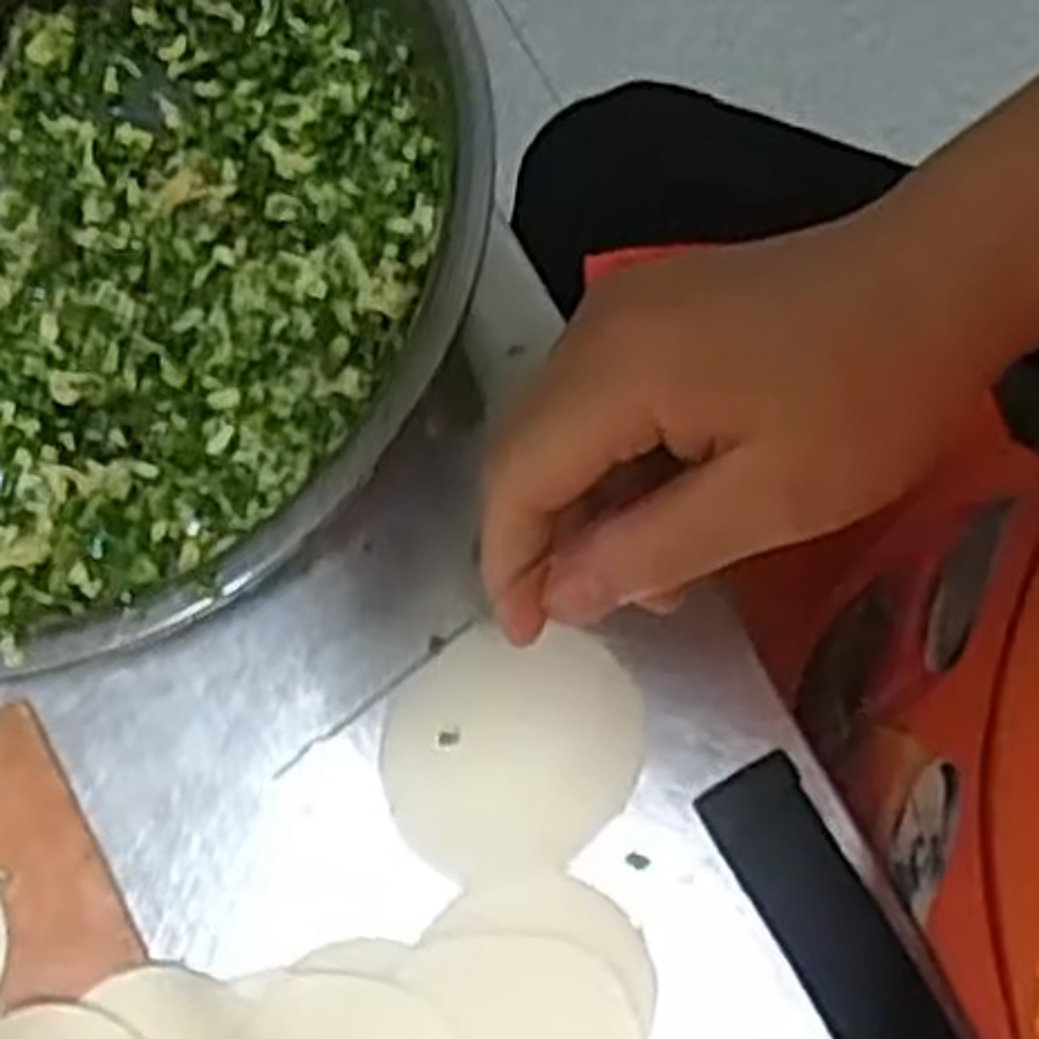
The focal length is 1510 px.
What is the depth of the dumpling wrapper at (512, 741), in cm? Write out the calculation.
Edge pixels: (379, 756), (646, 756)
Real span ≈ 8.0 cm
Span in the image = 646 - 379 = 267 px
Distance from the camera = focal length · real span / span in the image = 1510 · 8.0 / 267 = 45.2 cm
